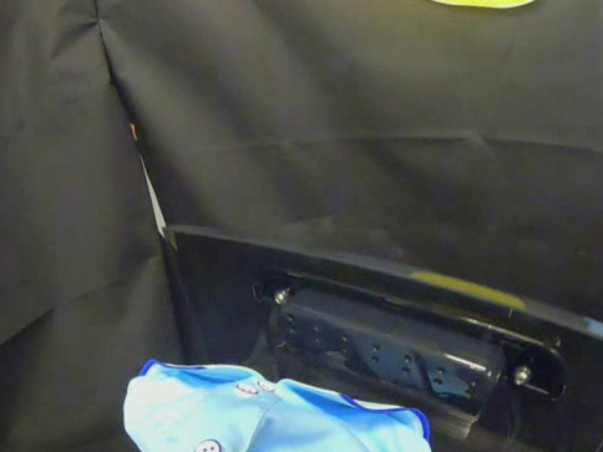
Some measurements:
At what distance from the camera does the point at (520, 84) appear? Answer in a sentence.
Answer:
From the lens, the point at (520, 84) is about 575mm away.
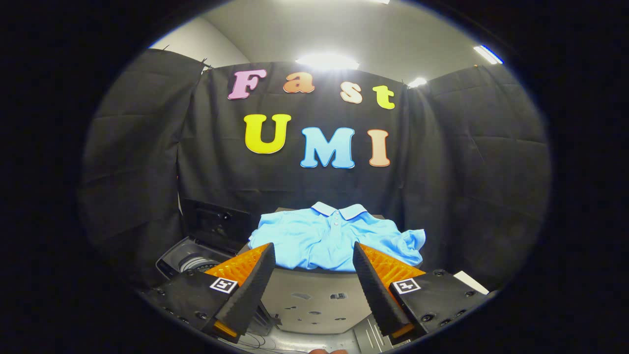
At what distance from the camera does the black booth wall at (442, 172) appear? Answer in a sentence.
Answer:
From the lens, the black booth wall at (442, 172) is about 811mm away.
